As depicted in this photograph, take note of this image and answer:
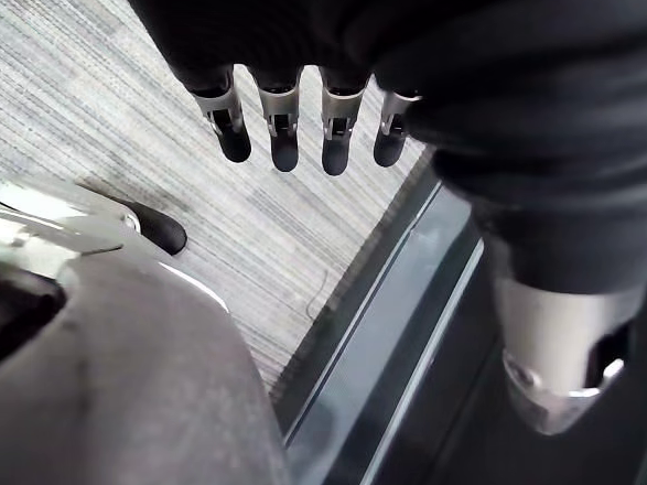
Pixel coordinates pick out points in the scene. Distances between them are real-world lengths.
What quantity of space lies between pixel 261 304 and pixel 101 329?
0.54 meters

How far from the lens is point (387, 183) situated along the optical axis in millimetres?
766

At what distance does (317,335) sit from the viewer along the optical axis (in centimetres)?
69.6

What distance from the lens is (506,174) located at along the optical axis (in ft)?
0.20

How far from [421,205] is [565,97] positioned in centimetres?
62.7

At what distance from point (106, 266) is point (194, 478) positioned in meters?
0.12

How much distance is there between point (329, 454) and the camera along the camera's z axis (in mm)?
554

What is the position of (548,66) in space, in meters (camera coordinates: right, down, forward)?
(0.031, -0.024, 0.047)

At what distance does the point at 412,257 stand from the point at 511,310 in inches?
22.40

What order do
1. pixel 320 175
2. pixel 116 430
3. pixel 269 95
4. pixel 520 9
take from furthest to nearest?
pixel 320 175
pixel 269 95
pixel 116 430
pixel 520 9

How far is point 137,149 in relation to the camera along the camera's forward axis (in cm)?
53.5

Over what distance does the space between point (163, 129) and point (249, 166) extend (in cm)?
14.9

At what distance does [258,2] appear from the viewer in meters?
0.07

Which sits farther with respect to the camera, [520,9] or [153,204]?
[153,204]

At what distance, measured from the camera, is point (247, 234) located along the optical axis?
24.52 inches

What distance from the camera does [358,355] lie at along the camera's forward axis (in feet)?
1.90

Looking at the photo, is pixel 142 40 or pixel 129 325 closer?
pixel 129 325

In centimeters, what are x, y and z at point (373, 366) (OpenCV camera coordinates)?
(8.8, 22.0, 59.3)

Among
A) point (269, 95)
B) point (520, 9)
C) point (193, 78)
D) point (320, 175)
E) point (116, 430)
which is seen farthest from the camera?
point (320, 175)

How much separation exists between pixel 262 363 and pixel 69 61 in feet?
1.90

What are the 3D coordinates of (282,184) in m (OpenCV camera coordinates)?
(-0.078, -0.111, 0.650)

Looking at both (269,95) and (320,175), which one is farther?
(320,175)

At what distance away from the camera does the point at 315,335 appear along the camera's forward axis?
2.285 feet
